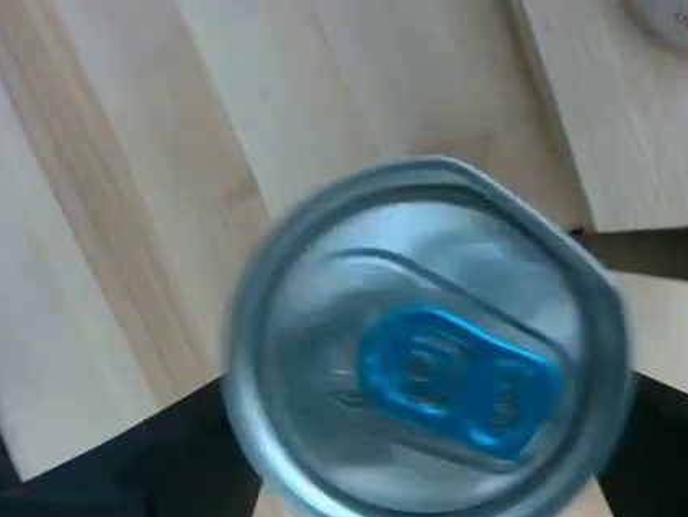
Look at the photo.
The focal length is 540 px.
<question>In the left-right direction, how far is the upright Red Bull can at (425, 350) from the fingers, in centimeters?</question>
<answer>Left by 0.5 cm.</answer>
